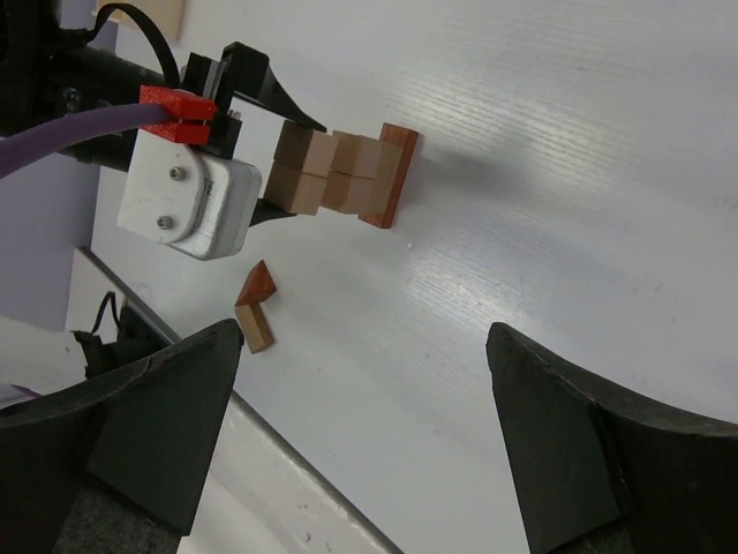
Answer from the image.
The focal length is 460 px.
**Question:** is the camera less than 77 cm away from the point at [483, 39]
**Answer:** yes

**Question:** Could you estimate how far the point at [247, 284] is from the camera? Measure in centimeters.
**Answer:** 51.2 cm

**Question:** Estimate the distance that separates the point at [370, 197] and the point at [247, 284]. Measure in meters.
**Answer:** 0.210 m

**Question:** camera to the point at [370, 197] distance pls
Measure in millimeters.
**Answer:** 376 mm

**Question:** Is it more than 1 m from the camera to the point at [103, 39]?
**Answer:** no

